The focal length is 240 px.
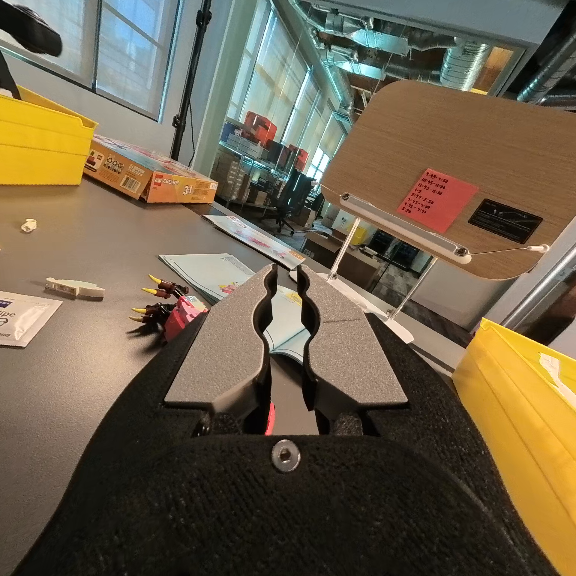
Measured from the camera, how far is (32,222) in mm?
252

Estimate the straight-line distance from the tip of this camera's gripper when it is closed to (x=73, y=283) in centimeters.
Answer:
18.6

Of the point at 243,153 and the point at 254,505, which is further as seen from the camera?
the point at 243,153

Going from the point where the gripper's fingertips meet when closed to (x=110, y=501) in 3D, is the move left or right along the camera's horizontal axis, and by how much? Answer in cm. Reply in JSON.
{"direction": "left", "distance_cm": 3.2}

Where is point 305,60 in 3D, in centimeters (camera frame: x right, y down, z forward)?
(32.6, -422.8, 448.5)

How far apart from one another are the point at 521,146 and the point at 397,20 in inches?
117.36

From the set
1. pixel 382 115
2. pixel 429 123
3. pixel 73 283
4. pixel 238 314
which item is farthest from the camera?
pixel 382 115

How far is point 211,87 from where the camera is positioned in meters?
2.849

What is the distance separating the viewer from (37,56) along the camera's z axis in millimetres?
1946

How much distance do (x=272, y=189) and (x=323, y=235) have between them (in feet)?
5.763

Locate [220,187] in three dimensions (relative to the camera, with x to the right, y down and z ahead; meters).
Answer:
(-1.046, -1.559, 3.755)

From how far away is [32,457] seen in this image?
0.112 metres

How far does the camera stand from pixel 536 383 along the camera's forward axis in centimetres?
21.7

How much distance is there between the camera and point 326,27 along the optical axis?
308.9cm

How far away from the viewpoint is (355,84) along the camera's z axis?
15.374 ft

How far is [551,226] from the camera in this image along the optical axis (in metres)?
0.305

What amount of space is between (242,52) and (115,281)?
3999 mm

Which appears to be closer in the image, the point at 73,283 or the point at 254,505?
the point at 254,505

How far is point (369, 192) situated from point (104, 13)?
341.7cm

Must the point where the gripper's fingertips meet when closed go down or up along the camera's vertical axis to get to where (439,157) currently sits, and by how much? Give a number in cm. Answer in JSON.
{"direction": "up", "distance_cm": 18.6}

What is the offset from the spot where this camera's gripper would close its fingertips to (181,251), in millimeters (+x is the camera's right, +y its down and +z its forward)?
(-156, -40, 202)

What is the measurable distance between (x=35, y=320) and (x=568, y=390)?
0.463 meters

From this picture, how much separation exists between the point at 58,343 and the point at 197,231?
0.323 m

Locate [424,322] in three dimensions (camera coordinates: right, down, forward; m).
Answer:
(1.701, 0.433, 3.021)

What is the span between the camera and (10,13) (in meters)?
0.240

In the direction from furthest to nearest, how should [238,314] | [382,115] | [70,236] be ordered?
[382,115], [70,236], [238,314]
